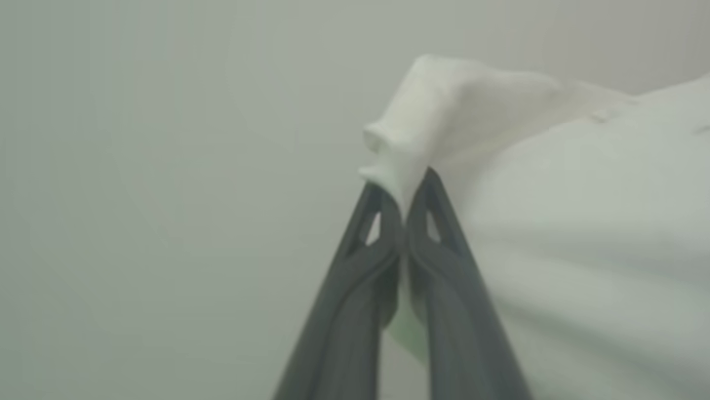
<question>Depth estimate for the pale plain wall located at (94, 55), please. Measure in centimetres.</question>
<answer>approx. 39.0 cm</answer>
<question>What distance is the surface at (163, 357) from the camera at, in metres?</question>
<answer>approx. 0.443 m</answer>
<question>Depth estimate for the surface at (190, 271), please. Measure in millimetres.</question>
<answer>approx. 385 mm</answer>
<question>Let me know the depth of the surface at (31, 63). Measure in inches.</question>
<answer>approx. 15.5 in</answer>
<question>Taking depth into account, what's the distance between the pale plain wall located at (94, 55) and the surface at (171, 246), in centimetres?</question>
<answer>approx. 16.3 cm</answer>
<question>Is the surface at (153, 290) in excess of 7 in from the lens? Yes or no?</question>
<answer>yes</answer>
